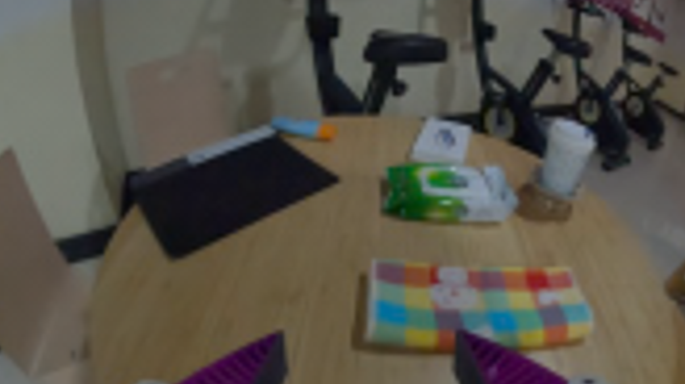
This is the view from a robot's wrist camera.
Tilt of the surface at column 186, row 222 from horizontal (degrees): 4
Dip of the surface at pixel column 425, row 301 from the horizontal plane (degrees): 3
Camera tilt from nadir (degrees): 56
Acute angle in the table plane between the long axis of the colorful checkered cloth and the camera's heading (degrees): 87
